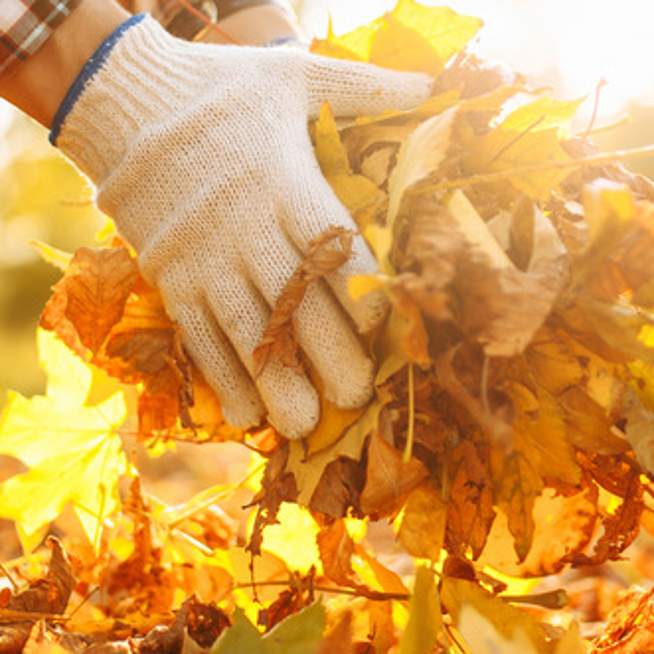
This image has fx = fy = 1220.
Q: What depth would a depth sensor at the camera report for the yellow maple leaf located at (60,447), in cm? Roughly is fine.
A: Roughly 63 cm
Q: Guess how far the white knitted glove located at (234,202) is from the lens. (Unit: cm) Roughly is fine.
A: Roughly 55 cm
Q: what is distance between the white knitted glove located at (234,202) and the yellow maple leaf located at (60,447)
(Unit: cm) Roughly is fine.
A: Roughly 17 cm
